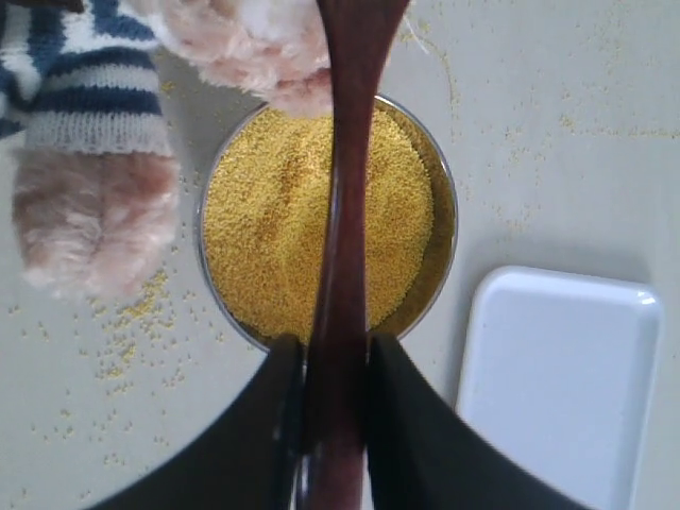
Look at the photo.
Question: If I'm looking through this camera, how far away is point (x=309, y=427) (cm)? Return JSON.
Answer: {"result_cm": 10.0}

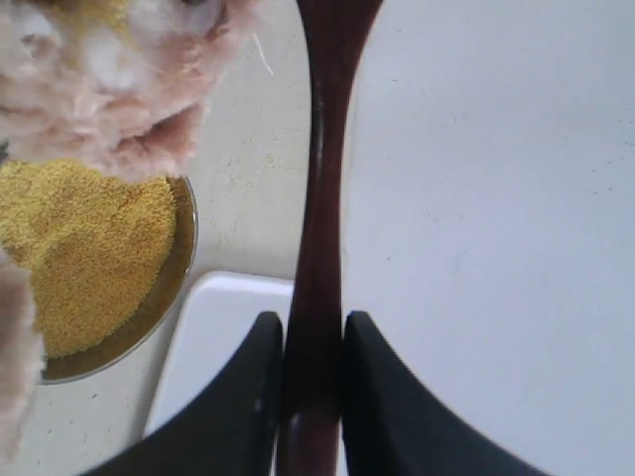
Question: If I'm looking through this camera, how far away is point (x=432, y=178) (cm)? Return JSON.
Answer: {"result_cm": 55.1}

